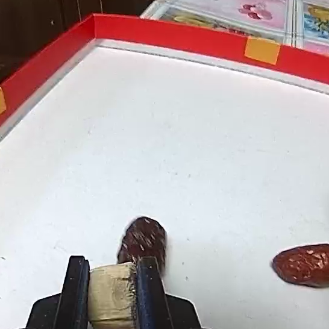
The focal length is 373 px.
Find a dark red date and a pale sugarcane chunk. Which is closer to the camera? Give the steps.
Dark red date: pixel (144, 240), depth ≈ 13.7 cm
Pale sugarcane chunk: pixel (111, 303), depth ≈ 10.5 cm
Compare the depths: 10.5 < 13.7
Closer to the camera: pale sugarcane chunk
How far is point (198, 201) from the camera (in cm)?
16.8
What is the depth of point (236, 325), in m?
0.12
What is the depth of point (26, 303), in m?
0.14
